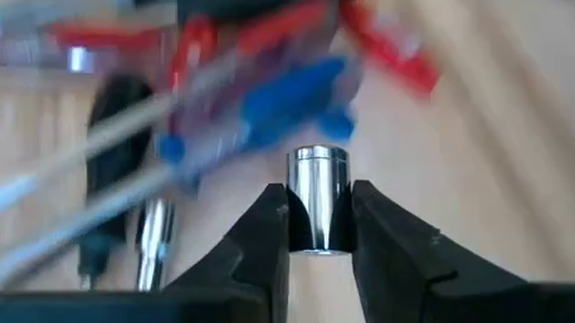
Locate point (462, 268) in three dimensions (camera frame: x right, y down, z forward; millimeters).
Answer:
(27, 17, 65)

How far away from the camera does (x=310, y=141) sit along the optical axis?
209 millimetres

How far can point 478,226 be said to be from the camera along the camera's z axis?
0.656 ft

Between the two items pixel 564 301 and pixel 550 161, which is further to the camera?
pixel 550 161

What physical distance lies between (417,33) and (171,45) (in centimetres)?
15.0

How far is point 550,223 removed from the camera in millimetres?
206

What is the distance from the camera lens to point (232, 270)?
0.064m

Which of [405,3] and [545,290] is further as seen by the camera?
[405,3]

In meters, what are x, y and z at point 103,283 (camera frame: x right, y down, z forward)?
(-0.075, 0.049, 0.166)

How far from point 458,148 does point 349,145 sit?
6.0cm

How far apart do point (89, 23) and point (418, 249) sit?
0.225 meters

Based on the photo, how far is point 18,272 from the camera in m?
0.165

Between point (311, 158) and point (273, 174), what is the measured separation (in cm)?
9.7

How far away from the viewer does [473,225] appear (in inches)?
7.88

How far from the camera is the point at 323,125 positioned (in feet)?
0.680

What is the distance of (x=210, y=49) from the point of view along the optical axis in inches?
8.22

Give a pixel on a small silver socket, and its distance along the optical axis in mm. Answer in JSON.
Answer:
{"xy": [316, 214], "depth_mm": 99}

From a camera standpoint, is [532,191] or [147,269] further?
[532,191]
